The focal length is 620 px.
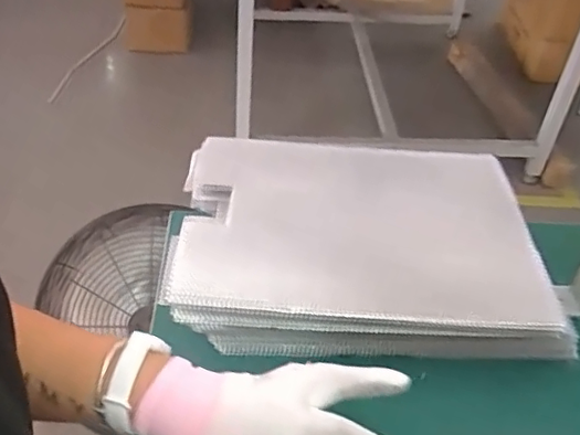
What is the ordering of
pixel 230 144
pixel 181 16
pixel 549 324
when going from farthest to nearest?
pixel 181 16 → pixel 230 144 → pixel 549 324

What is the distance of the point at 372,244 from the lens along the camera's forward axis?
1.931ft

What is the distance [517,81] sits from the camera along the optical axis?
2.467m

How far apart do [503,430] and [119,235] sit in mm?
771

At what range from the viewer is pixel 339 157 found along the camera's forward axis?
0.693 metres

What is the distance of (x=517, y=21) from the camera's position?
8.248ft

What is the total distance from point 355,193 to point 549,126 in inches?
54.29

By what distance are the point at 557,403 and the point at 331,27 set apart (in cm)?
219.6

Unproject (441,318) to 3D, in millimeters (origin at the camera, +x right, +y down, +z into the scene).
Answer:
(127, 85, 535)

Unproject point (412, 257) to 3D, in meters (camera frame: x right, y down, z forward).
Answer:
(0.110, 0.036, 0.571)

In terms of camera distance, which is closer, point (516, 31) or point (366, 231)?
point (366, 231)

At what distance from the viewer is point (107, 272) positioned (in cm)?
114.4

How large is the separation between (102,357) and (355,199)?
0.303m

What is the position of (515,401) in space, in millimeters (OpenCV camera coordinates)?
(208, 170, 591)

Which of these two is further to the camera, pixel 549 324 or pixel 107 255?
pixel 107 255

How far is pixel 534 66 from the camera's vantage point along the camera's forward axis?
2483 mm

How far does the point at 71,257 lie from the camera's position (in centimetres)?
114.8

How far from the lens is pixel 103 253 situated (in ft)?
3.710

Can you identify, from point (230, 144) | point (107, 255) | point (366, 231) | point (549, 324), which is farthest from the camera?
point (107, 255)

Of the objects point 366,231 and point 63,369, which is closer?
point 63,369

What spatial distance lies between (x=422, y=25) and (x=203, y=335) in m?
2.324

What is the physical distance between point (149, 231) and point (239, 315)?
63.8 cm

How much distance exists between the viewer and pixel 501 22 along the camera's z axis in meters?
2.689
